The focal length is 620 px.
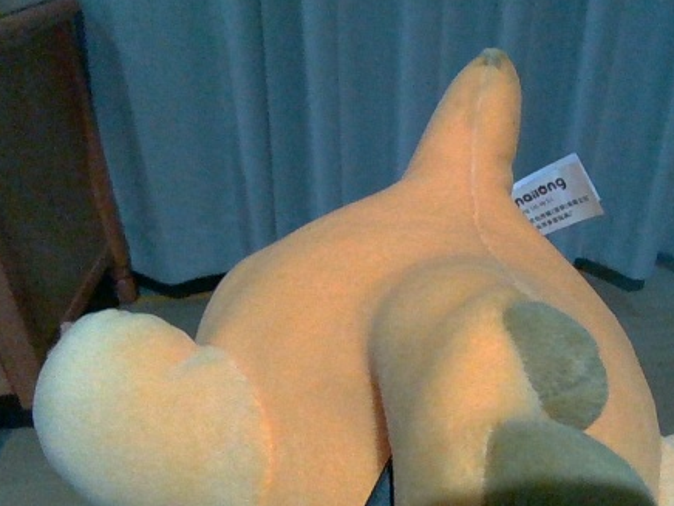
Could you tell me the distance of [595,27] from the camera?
867mm

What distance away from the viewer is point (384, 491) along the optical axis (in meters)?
0.088

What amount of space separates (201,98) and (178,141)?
78 mm

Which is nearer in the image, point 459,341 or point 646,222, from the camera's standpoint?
point 459,341

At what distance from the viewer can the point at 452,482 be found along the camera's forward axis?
0.059 m

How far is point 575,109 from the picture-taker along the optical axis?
3.064ft

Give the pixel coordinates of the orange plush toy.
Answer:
[411,361]

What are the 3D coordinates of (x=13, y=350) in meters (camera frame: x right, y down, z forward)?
(-0.364, 0.111, 0.724)

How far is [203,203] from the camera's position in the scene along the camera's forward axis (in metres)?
1.049

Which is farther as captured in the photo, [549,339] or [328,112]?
[328,112]

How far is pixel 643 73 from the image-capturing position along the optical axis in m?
0.939

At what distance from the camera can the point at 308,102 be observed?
942mm

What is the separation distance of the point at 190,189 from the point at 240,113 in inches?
6.27

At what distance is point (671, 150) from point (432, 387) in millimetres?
1077

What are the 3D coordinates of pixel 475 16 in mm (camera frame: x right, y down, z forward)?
(202, -343, 895)

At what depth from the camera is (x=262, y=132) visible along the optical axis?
3.212 feet

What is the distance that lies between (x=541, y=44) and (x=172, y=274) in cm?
71.1
